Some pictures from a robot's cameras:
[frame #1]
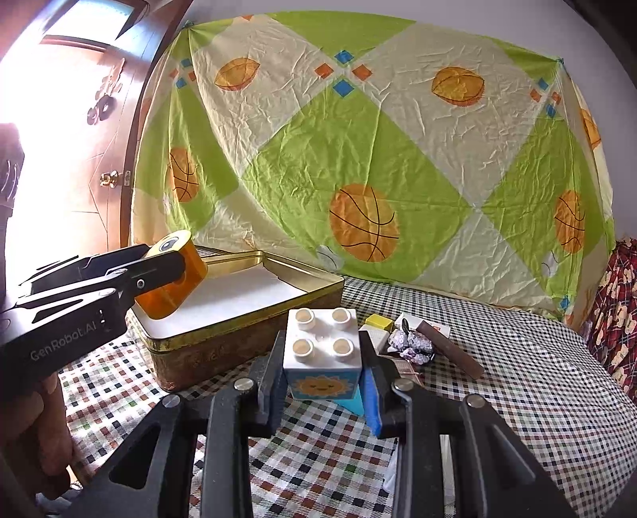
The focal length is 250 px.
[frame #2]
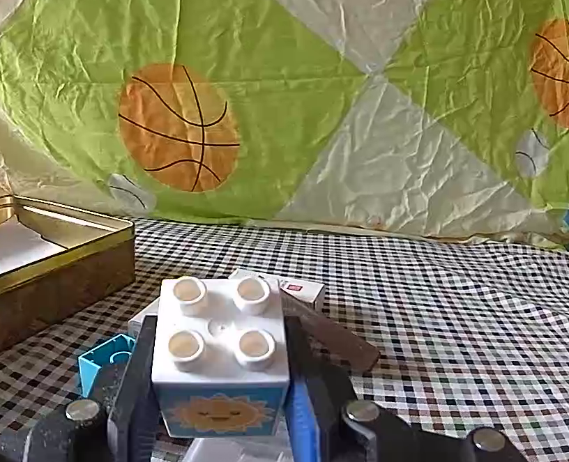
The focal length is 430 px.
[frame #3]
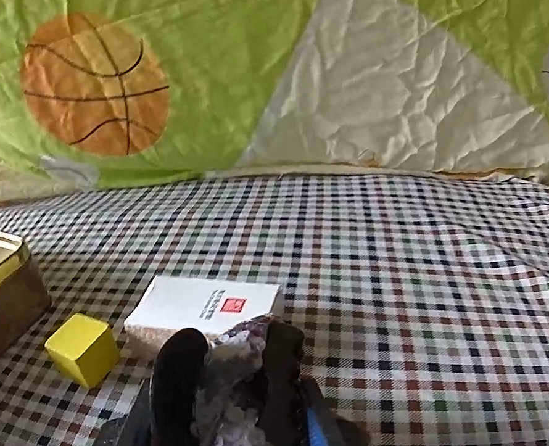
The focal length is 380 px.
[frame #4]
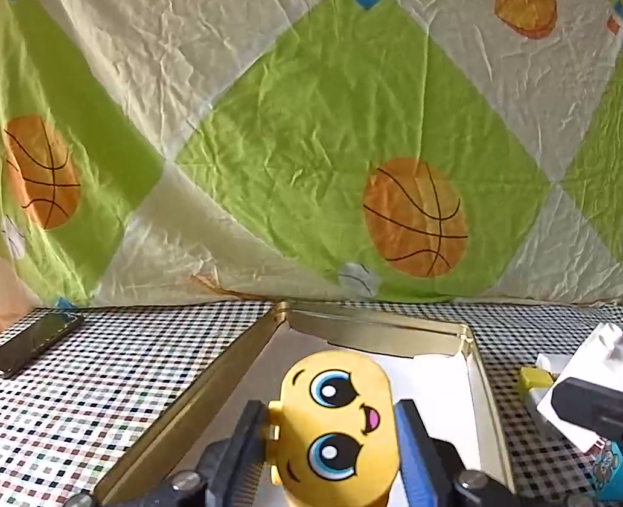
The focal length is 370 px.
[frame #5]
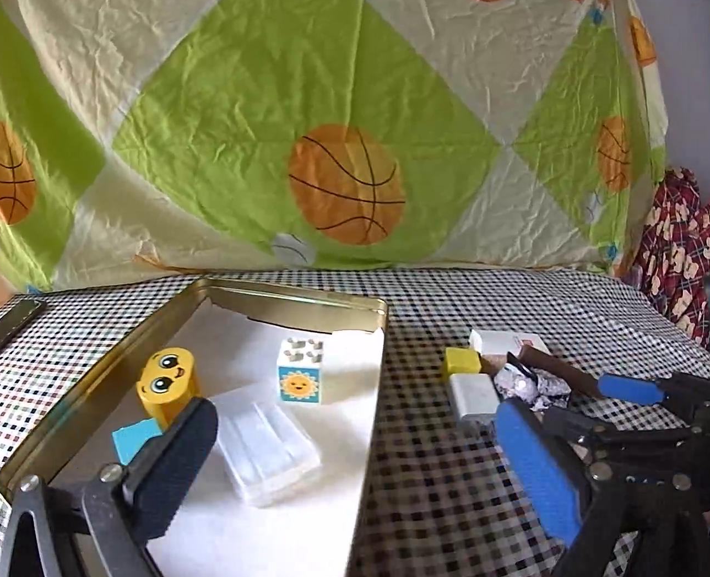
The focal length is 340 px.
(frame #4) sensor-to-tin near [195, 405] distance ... 8.9 inches
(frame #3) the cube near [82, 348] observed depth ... 6.5 inches
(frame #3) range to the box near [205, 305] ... 7.4 inches
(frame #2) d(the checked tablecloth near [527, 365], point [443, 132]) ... 13.1 inches
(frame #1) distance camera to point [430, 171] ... 17.4 inches
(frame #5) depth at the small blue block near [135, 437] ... 6.0 inches
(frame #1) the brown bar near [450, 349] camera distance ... 9.4 inches
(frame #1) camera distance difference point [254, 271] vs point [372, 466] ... 12.6 inches
